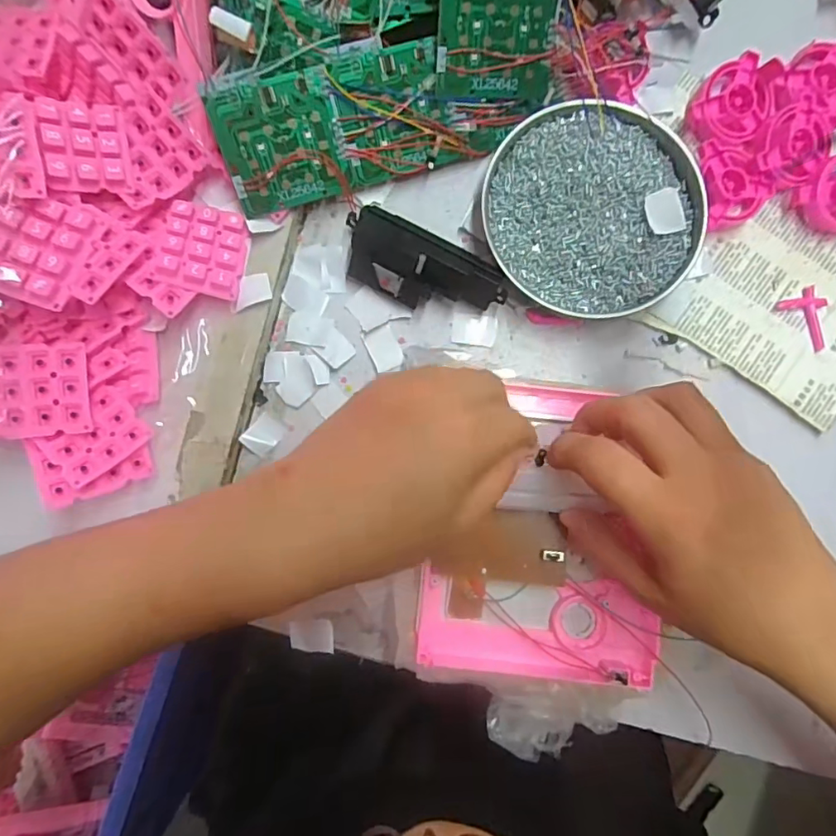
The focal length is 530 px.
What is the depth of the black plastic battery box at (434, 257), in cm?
33.3
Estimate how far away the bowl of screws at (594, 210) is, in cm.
33.7
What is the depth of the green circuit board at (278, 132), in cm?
31.7
